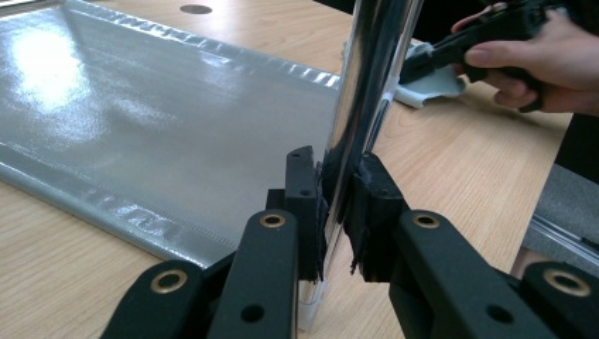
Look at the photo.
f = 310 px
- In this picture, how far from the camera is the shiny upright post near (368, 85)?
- 7.5 cm.
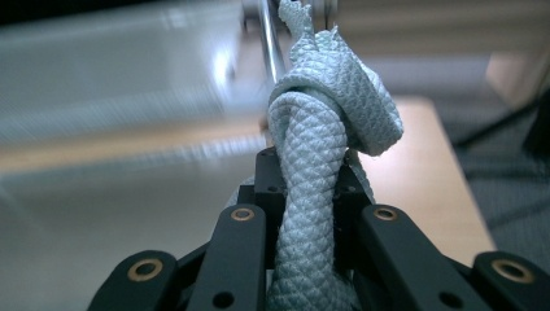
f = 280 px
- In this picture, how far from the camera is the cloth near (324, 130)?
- 8.1 cm.
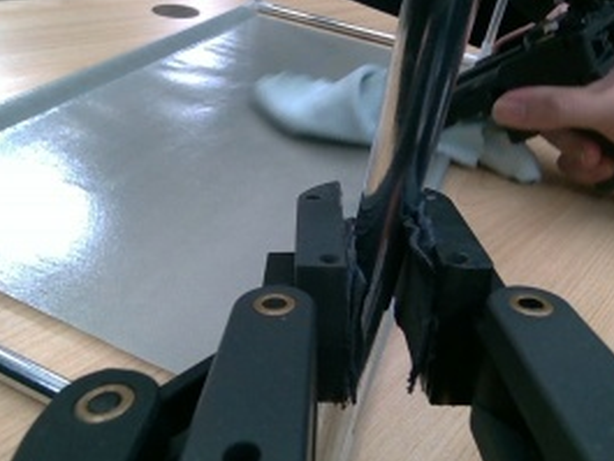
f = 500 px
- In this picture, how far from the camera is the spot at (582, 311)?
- 24.0 cm.
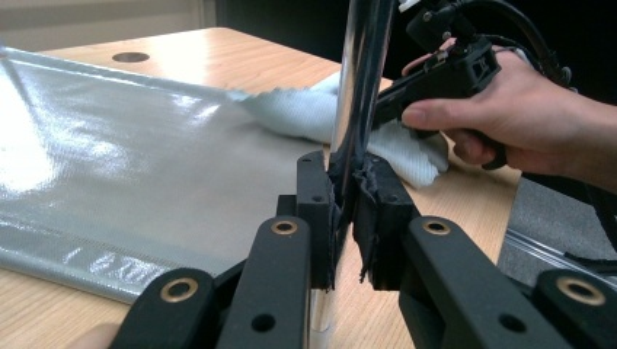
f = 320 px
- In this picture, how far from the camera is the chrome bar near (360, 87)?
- 8.1 cm.
